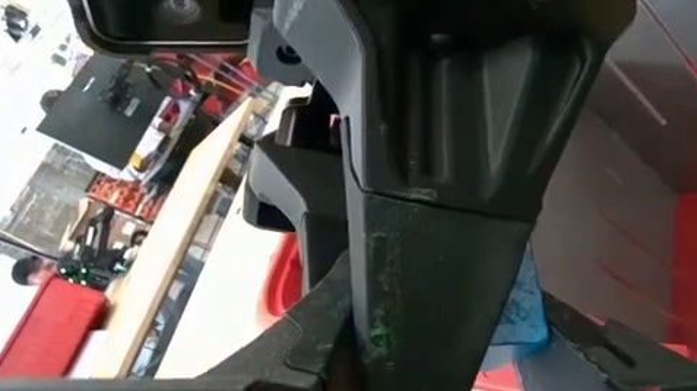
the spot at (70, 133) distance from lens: 96 in
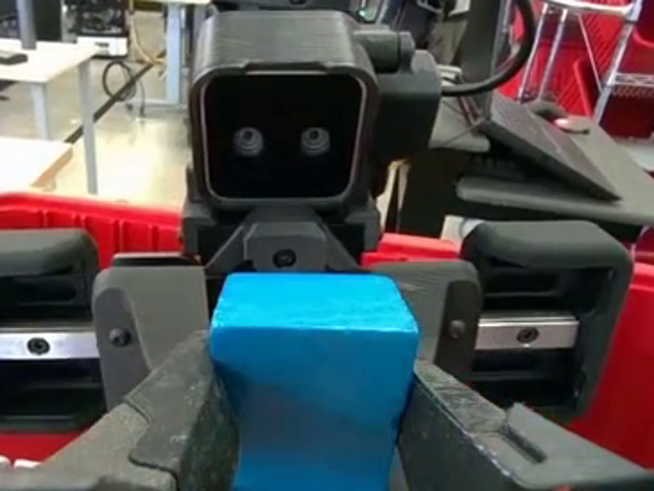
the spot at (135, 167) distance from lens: 122 in
